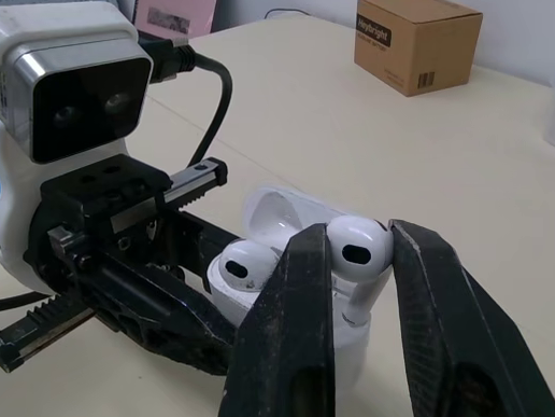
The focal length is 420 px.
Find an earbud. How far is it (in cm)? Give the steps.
Position in the image: (248, 262)
Endpoints: (234, 288), (256, 244)
Size in pixels = √((256 − 234)² + (288 − 244)²) = 49 px
Physical size ≈ 1.5 cm
Depth = focal length × physical size ÷ size in pixels = 420 × 1.5 ÷ 49 = 12.9 cm
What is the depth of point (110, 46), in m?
0.127
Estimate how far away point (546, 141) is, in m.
0.459
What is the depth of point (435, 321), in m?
0.065
